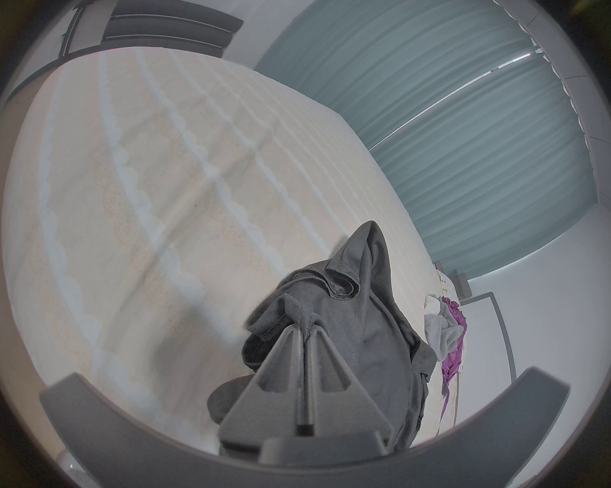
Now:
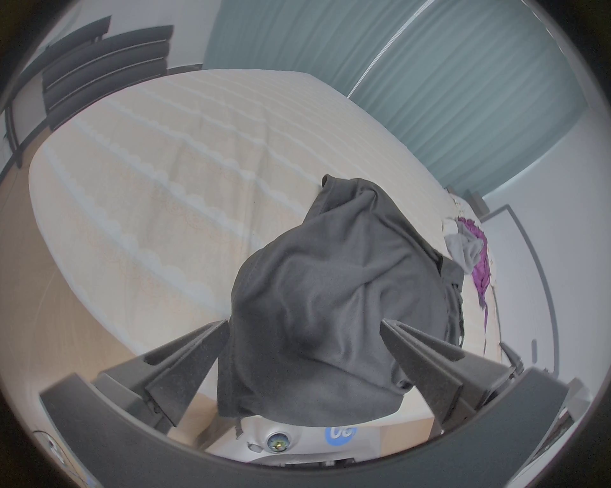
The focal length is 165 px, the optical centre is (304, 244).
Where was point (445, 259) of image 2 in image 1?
[422, 344]
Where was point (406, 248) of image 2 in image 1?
[382, 325]
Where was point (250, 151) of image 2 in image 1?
[232, 148]
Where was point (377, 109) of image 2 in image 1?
[391, 170]
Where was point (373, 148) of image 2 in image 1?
[377, 203]
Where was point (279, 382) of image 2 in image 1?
out of view
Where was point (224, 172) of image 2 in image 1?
[184, 157]
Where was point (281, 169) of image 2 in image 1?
[258, 182]
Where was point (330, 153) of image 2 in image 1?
[328, 189]
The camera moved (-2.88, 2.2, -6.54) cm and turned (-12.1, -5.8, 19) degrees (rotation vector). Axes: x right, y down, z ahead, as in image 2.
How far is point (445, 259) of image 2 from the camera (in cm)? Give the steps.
Match in image 1: (422, 344)
Lens distortion: too large to triangulate
Depth by eye: about 34.8 cm
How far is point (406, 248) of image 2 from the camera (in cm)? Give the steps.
Match in image 1: (382, 325)
Lens distortion: too large to triangulate
Depth by eye: about 30.9 cm
